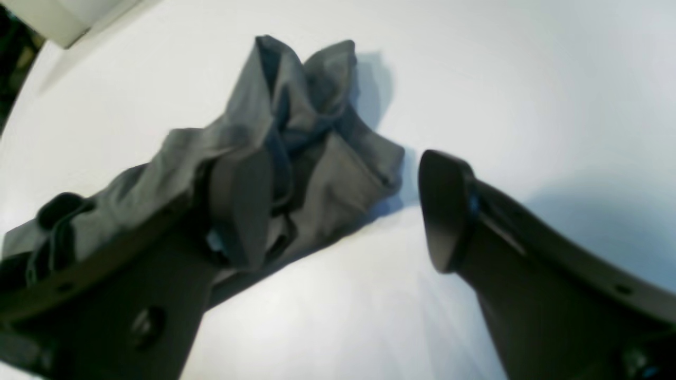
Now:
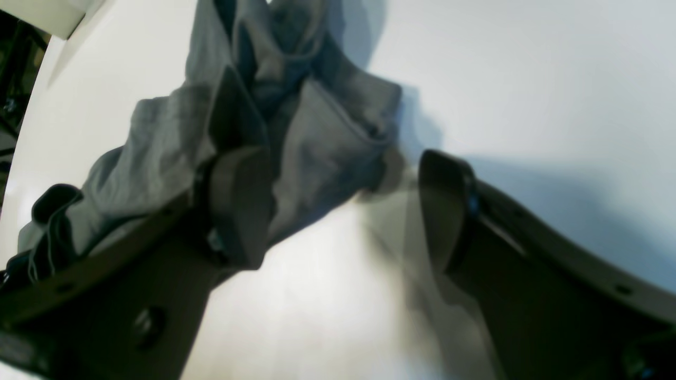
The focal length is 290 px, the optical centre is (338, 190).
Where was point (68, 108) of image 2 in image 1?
[66, 118]
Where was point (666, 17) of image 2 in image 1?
[583, 127]
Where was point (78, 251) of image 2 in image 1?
[80, 258]
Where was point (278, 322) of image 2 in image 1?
[294, 329]
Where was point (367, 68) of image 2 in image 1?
[377, 131]
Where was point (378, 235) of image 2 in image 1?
[385, 259]
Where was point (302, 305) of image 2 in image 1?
[317, 315]
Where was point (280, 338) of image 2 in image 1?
[296, 343]
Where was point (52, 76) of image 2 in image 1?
[46, 82]
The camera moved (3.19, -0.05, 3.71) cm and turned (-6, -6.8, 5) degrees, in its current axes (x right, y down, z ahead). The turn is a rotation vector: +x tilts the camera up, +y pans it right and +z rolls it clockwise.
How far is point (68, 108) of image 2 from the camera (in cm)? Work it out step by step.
In image 1: (66, 118)
Lens distortion: small
Without the rotation = (66, 118) rotated by (6, 6.8, -5) degrees = (113, 115)
Disparity in x = 113 - 68 = 45 px
Pixels from centre = 113 - 338 = -225 px
Depth = (focal length * move right - pixels from centre * move ahead) / disparity = (290 * 3.19 - (-225) * 3.71) / 45 = (925.1 - (-834.75)) / 45 = 1759.85 / 45 = 39.1 cm
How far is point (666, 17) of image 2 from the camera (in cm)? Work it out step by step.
In image 1: (583, 127)
Lens distortion: too large to triangulate
Depth: about 10.3 cm
